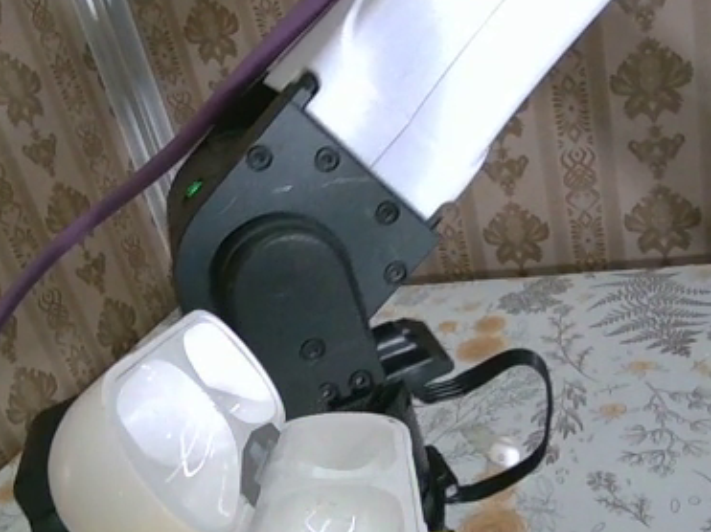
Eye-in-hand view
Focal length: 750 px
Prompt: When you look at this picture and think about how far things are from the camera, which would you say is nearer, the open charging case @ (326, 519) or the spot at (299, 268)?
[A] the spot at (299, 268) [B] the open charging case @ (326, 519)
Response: B

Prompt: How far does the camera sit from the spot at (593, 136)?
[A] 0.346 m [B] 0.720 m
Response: B

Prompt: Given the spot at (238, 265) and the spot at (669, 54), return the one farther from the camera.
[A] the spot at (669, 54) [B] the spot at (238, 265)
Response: A

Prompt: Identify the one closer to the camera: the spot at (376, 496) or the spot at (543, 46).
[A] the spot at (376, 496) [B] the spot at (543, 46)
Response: A

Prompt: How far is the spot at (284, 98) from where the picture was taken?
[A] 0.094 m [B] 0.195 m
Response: B

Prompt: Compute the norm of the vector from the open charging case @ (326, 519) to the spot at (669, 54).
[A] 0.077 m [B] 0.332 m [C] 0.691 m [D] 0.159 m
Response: C

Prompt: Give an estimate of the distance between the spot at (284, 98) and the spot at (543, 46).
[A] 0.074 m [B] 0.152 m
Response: A

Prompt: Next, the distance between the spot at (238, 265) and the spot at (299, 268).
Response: 0.016 m

